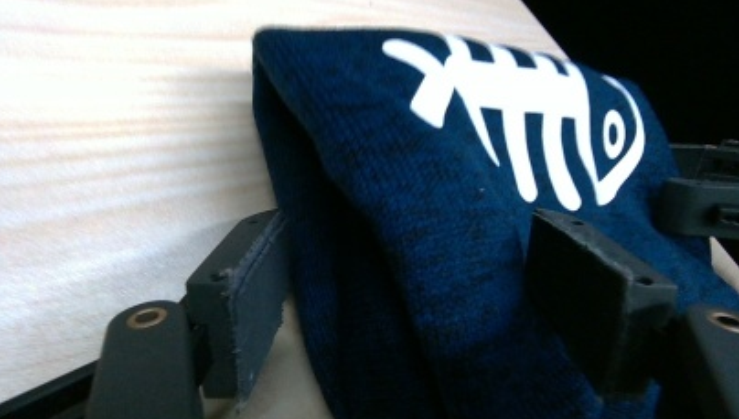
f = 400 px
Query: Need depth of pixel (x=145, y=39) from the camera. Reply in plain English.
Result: Measured from the camera, pixel (x=145, y=39) is 134 millimeters away.
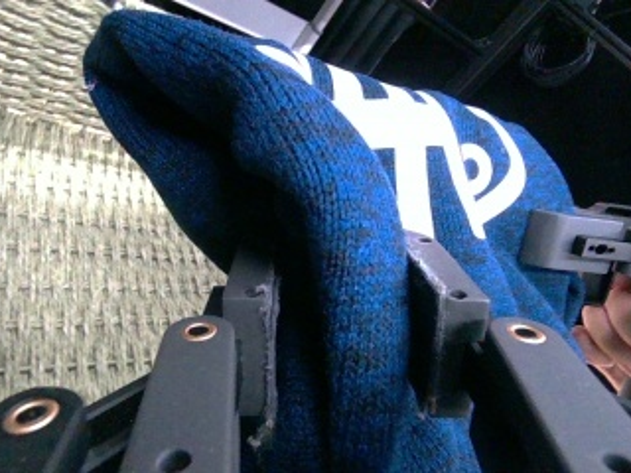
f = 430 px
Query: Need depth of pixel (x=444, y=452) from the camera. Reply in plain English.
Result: Measured from the camera, pixel (x=444, y=452) is 88 millimeters away.
